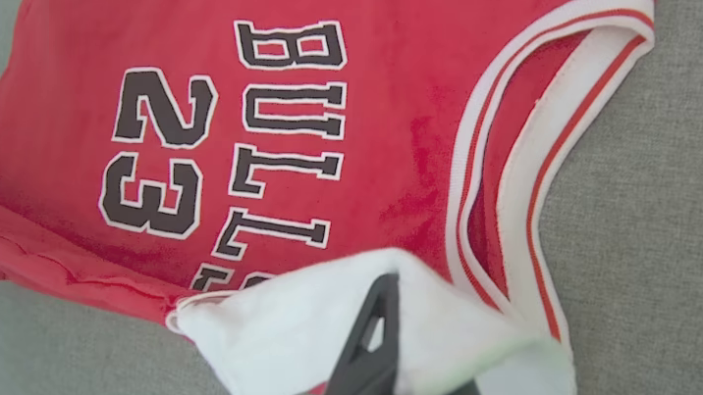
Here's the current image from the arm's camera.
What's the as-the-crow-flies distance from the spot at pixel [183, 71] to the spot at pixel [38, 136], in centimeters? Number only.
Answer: 11.7
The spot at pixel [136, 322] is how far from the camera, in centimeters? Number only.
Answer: 29.2
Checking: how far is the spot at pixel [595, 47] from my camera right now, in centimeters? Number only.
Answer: 18.2
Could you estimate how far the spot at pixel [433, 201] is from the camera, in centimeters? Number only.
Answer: 20.6
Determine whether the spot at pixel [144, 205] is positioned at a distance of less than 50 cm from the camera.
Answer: Yep
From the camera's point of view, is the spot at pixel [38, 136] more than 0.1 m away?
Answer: Yep
